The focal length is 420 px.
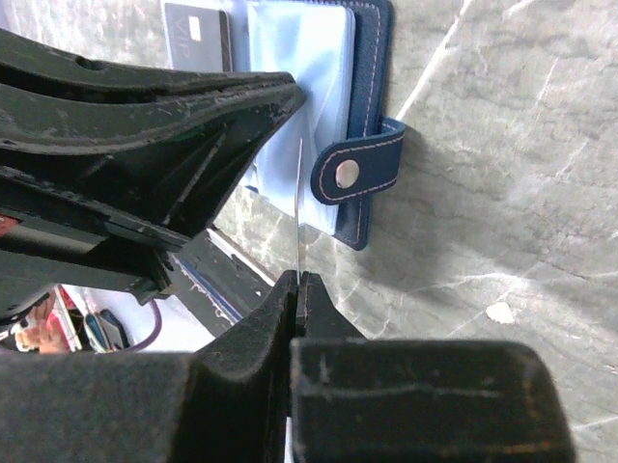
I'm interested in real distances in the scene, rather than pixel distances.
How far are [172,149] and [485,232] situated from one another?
0.116 meters

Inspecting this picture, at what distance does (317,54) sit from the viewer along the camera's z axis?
16.4 cm

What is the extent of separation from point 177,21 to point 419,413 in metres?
0.240

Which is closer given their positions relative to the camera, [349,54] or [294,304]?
[294,304]

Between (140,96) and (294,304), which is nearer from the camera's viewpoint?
(294,304)

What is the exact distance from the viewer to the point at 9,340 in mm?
1213

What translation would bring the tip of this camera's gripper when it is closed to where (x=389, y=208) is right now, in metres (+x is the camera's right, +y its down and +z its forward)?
(0.036, -0.028, 0.028)

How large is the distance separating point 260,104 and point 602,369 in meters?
0.152

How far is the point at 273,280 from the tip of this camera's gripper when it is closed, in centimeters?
12.7

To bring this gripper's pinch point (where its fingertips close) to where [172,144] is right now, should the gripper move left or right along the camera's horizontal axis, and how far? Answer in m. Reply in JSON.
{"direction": "left", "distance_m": 0.047}

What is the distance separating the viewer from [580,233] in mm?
124

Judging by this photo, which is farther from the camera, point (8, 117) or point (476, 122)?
point (476, 122)

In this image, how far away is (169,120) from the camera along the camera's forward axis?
138 mm

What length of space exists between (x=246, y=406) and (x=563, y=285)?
123 mm

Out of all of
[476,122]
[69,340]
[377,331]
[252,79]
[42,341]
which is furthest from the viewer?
[69,340]

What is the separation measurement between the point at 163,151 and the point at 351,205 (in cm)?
7.9

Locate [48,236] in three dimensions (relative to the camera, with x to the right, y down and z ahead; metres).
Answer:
(-0.073, 0.001, 0.119)

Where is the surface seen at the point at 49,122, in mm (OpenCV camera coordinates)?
(-68, -29, 111)

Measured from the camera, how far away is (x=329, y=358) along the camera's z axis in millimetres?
34

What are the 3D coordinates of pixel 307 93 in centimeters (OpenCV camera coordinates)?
(0.0, -5.8, 17.6)

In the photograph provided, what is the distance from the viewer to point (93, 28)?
0.346 metres

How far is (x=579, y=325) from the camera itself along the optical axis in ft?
0.440

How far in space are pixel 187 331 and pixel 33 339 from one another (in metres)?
0.953

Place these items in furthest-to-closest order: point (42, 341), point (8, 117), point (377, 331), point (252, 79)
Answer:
1. point (42, 341)
2. point (377, 331)
3. point (252, 79)
4. point (8, 117)

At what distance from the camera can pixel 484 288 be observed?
15.7 centimetres

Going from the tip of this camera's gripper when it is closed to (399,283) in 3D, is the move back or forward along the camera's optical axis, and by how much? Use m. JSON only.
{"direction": "forward", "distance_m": 0.039}

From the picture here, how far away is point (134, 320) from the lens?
61.1cm
